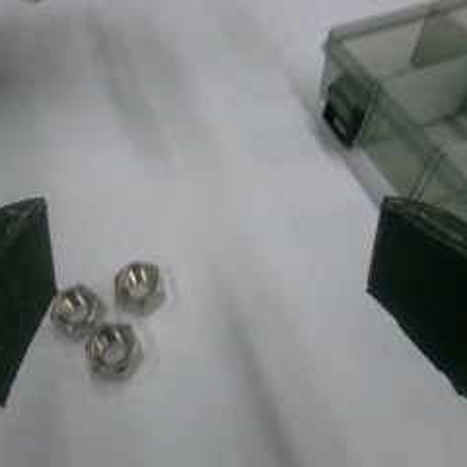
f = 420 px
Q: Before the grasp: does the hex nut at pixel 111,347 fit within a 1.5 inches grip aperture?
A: yes
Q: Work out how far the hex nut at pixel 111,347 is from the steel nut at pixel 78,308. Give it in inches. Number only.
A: 1.0
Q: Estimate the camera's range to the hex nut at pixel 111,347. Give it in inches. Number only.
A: 7.3
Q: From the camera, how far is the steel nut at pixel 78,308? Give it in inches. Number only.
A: 7.7
